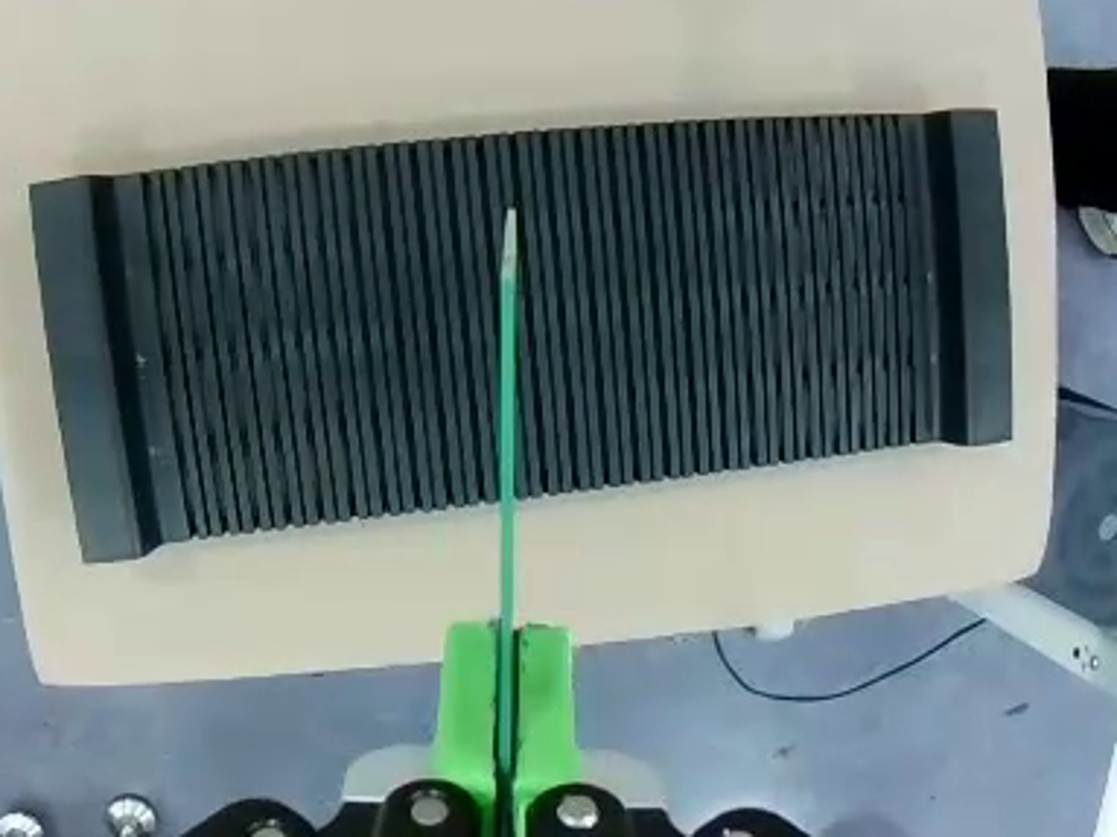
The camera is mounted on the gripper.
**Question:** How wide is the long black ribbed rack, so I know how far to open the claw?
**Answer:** 17.4 cm

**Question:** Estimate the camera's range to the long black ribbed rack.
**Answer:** 51.1 cm

